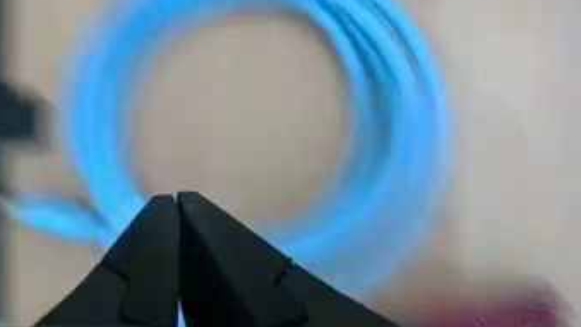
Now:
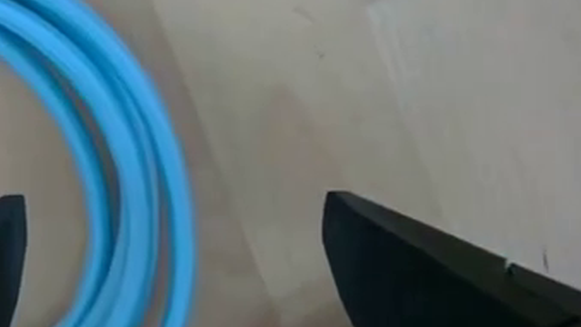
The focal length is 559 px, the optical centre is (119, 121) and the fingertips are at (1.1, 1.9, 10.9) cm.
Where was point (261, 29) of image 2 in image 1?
[515, 74]
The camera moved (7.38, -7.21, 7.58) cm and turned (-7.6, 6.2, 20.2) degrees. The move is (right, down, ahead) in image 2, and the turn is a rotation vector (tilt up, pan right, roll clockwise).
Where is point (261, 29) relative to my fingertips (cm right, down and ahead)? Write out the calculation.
Same point in image 1: (515, 74)
Lens distortion: small
Corrected for the turn = (515, 74) rotated by (7.6, -6.2, -20.2) degrees = (392, -116)
Parallax in y = -116 - 29 = -145 px
Pixels from centre = -116 - 121 = -237 px
Depth = (focal length * move down - pixels from centre * move ahead) / parallax = (559 * (-7.21) - (-237) * 7.58) / (-145) = (-4030.39 - (-1796.46)) / (-145) = -2233.93 / (-145) = 15.4 cm
Right of the camera = (x - centre x) * depth / focal length = (261 - 119) * 15.4 / 559 = 3.9 cm
Down from the camera = (y - centre y) * depth / focal length = (29 - 121) * 15.4 / 559 = -2.5 cm
Offset = (right, down, depth) - fingertips = (3.9, -2.5, 15.4) - (1.1, 1.9, 10.9) = (2.8, -4.4, 4.5) cm
Between the fingers? no
